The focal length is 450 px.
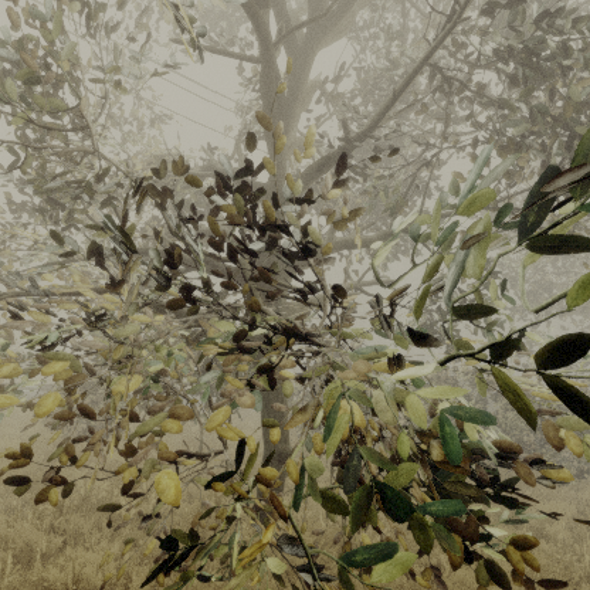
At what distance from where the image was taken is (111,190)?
4460 millimetres

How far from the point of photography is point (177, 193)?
10370mm

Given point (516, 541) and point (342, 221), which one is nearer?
point (516, 541)

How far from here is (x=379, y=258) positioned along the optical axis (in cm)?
257

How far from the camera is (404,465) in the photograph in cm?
173

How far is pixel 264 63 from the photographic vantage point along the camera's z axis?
6223mm

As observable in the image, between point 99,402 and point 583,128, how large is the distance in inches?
453

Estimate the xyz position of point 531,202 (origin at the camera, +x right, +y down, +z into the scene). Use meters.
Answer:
(0.53, -0.21, 1.11)

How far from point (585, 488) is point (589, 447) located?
36.1 ft

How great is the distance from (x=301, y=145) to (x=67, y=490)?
7.32m

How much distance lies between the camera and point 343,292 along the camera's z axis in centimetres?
218

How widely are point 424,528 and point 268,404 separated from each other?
5.19 meters

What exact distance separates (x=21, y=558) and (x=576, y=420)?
566cm

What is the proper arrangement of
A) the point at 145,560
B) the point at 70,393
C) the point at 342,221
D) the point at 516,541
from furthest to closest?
the point at 145,560, the point at 70,393, the point at 342,221, the point at 516,541

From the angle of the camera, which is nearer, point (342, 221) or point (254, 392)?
point (254, 392)

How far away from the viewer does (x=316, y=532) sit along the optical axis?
2.71 meters

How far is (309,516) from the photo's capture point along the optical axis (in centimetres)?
756

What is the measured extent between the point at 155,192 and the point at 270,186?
12.5 ft

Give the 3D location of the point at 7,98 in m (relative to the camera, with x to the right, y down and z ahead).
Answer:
(-2.20, -1.49, 3.31)

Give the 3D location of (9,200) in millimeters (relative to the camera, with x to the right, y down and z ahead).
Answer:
(-4949, -1622, 7440)

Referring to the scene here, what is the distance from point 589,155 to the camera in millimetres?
1026

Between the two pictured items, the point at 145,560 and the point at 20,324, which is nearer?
the point at 20,324

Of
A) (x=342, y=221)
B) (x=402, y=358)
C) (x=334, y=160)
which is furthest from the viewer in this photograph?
(x=334, y=160)
